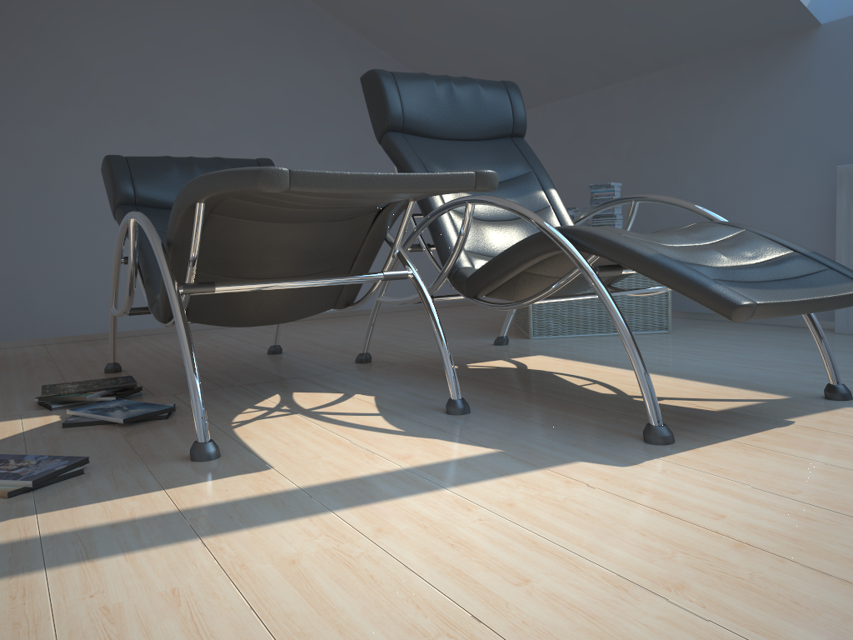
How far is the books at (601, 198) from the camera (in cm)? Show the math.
Edges: (605, 182), (605, 226)
Actual span ~ 23.6 cm
Span in the image = 226 - 182 = 44 px
Focal length ~ 740 px
Distance from the camera = focal length * actual span / span in the image = 740 * 23.6 / 44 = 396.9 cm
